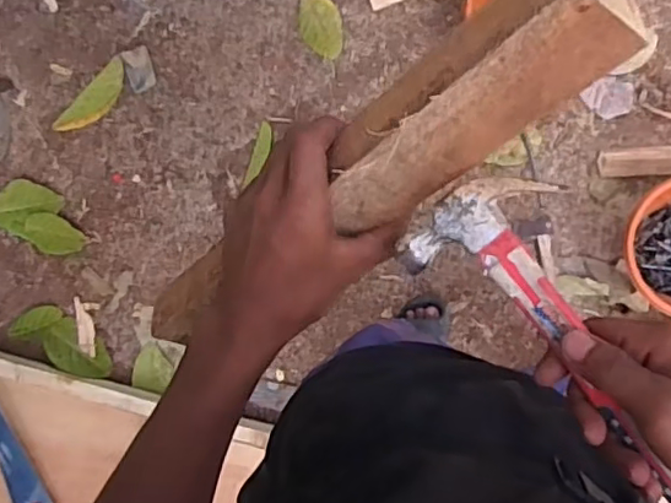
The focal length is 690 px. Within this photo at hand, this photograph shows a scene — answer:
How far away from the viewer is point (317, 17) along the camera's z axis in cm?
143.2

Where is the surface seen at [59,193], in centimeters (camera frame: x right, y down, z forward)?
(-60.1, -12.6, 149.7)

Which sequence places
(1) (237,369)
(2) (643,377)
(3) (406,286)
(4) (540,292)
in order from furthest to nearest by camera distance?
(3) (406,286)
(1) (237,369)
(4) (540,292)
(2) (643,377)

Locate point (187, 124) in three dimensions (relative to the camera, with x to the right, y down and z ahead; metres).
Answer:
(-0.315, -0.268, 1.472)

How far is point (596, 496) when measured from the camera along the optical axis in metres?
0.439

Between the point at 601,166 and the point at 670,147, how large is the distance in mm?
124

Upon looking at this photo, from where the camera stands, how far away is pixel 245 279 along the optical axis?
1.377 ft

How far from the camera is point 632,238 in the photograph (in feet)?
4.045

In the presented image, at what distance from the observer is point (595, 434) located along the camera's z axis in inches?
14.34

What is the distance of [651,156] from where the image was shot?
133.7 centimetres

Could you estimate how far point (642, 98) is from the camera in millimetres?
1355

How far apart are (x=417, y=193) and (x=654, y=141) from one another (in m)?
1.106

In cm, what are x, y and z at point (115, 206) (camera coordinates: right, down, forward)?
(-47.4, -9.6, 148.6)

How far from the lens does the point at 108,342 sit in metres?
1.481

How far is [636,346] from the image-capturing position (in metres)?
0.355

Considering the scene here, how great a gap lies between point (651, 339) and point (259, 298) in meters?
0.216

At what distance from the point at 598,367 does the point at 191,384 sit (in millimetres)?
236

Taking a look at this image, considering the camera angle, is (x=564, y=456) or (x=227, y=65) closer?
(x=564, y=456)

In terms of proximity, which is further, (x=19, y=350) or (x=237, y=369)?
(x=19, y=350)

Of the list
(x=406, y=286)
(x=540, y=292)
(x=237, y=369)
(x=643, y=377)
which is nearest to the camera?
(x=643, y=377)

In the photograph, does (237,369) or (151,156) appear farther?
(151,156)

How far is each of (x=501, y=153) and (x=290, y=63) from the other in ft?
1.534

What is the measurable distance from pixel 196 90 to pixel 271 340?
1.137 m
